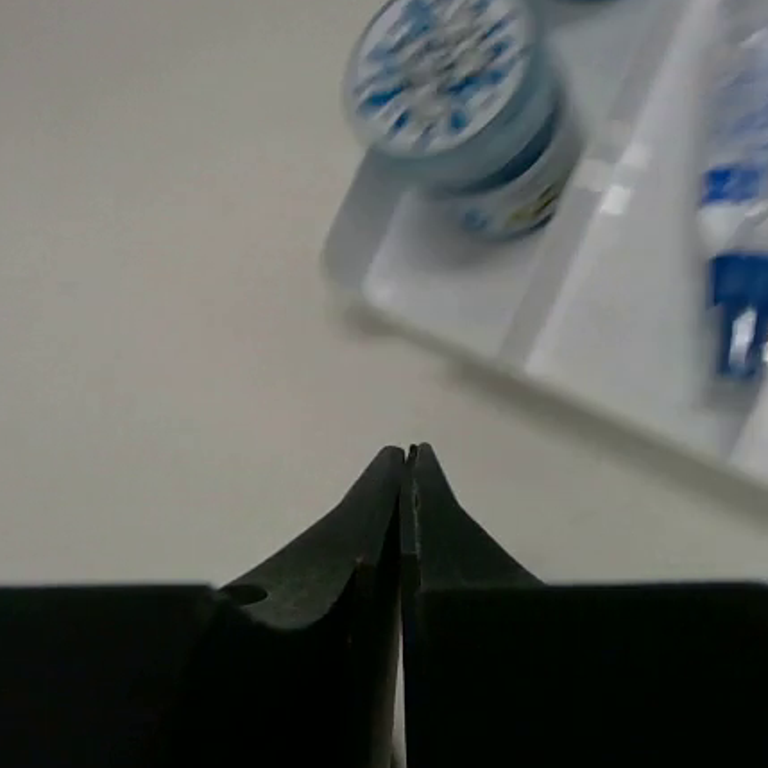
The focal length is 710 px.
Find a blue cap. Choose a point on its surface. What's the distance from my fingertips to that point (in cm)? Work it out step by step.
Where the fingertips would meet: at (408, 460), depth ~ 14.9 cm
Blue cap: at (745, 281), depth ~ 21.0 cm
Forward = object depth - fingertip depth = 21.0 - 14.9 = 6.1 cm
Right of the fingertips ~ 9.8 cm
Down from the fingertips ~ -4.5 cm
Straight-line distance = sqrt(forward**2 + right**2 + down**2) = sqrt(6.1**2 + 9.8**2 + (-4.5)**2) = 12.4 cm
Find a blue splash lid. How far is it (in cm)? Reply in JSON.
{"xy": [439, 63], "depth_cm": 21.1}
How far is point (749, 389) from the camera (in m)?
0.225
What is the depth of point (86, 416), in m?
0.346
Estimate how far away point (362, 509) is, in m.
0.106
